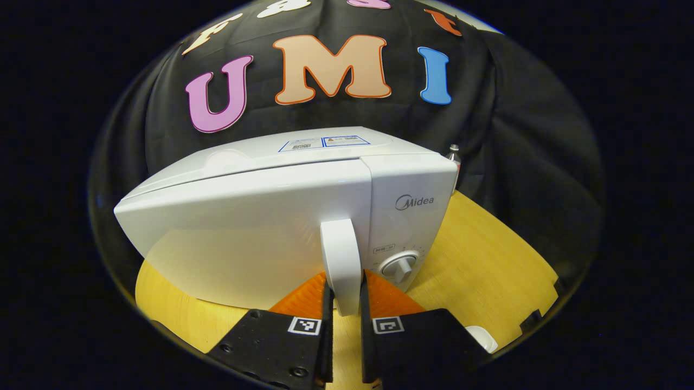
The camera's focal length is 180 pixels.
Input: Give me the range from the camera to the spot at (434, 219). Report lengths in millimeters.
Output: ~126 mm
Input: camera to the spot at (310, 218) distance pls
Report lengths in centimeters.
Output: ~10.1 cm
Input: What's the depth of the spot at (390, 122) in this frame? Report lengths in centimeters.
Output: ~49.5 cm
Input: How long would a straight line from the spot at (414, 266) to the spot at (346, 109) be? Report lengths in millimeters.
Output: ~486 mm
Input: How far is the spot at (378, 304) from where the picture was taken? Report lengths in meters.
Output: ~0.083 m
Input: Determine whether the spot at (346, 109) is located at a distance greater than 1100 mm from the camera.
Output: no
